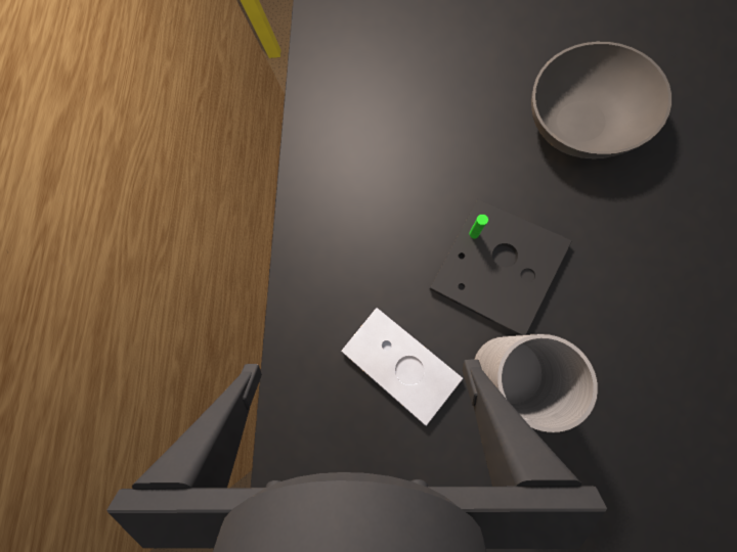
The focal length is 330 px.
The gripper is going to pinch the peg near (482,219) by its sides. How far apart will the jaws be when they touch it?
About 11 millimetres
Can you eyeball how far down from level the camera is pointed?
About 77°
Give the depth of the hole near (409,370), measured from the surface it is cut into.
About 4 millimetres
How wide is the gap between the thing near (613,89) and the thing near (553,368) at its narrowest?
About 212 millimetres
